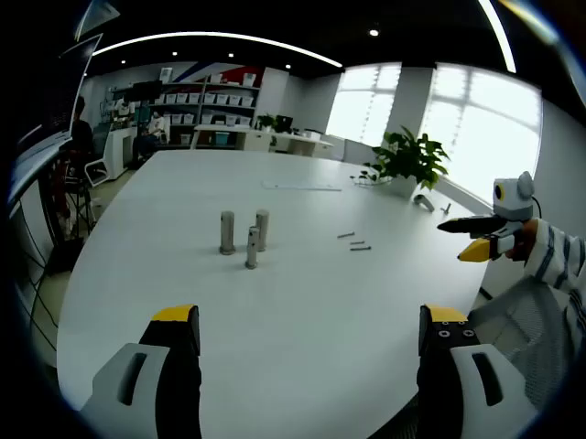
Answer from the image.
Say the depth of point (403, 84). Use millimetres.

Around 2162 mm

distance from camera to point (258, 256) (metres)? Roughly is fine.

Around 0.28 m

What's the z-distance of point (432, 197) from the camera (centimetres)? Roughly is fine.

Around 89 cm

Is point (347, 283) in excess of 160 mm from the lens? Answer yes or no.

Yes

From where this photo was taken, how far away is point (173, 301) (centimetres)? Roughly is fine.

Around 18 cm

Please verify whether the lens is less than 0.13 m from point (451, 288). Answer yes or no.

No

